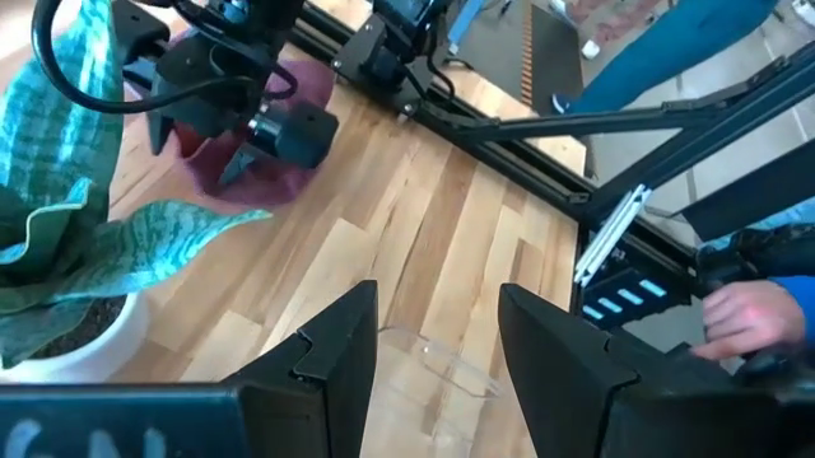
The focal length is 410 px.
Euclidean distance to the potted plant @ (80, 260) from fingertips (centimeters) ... 21.8
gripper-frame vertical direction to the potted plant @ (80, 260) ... down
